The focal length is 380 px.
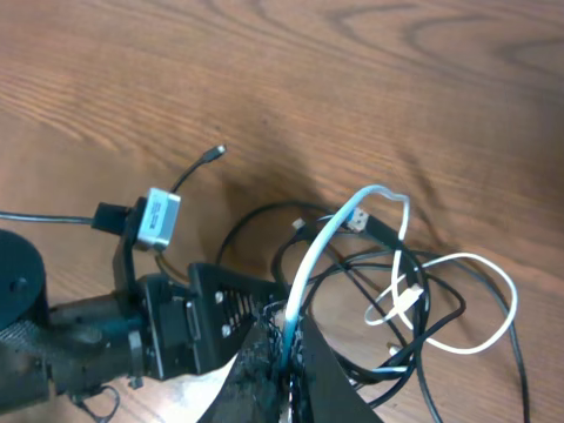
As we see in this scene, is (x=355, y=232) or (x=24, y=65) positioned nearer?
(x=355, y=232)

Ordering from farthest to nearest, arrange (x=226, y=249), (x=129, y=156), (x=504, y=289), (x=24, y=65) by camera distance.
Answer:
(x=24, y=65), (x=129, y=156), (x=226, y=249), (x=504, y=289)

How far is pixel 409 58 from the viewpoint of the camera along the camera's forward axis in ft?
1.444

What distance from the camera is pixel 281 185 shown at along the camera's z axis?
43.4 centimetres

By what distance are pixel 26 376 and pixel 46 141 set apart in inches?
15.75

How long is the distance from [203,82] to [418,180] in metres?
0.288

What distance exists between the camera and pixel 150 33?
516mm

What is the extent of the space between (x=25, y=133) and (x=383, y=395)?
55.5cm

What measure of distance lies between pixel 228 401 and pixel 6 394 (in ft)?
0.687

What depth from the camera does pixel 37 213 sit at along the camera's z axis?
48.5 cm

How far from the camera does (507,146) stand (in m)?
0.399

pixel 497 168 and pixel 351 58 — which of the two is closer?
pixel 497 168

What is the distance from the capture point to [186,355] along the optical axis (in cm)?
23.4

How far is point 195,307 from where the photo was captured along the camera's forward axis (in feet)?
0.773

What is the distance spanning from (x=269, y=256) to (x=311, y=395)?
0.358 meters

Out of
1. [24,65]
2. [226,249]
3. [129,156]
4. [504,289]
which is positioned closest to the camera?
[504,289]

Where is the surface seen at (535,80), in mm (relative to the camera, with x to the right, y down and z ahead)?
(271, -140, 409)

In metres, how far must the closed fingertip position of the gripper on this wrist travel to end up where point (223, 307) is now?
0.156

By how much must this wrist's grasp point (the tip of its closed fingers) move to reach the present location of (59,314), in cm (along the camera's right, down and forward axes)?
(-12.7, 2.5, 12.3)

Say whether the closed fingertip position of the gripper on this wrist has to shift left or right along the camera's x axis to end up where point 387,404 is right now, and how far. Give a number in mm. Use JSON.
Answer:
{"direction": "right", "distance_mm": 103}

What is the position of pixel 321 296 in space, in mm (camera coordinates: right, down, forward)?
(41, 89, 400)

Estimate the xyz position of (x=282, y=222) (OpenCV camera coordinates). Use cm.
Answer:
(0.0, 1.2, 42.4)

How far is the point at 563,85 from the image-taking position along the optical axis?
0.403m

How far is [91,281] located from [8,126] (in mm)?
269

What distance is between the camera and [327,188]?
16.69 inches

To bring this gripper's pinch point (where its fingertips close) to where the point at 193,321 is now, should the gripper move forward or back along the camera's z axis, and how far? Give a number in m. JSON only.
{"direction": "forward", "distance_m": 0.140}
